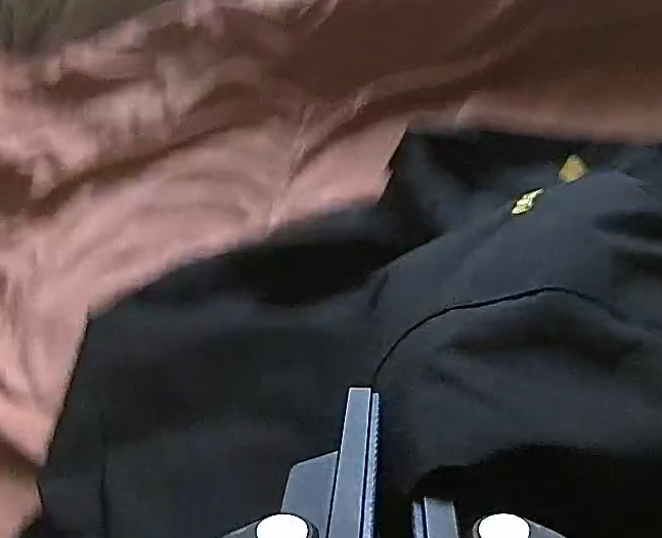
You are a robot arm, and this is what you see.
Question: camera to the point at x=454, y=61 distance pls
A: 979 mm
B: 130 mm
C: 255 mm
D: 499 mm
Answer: D

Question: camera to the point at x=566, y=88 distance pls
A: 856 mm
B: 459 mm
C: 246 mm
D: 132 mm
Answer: B

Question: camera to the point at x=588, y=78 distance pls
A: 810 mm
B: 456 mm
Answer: B

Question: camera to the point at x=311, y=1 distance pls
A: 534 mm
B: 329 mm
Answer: A

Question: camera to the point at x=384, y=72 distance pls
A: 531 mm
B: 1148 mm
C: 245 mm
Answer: A

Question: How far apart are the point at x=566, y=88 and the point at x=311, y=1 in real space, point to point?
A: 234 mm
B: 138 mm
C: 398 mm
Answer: A

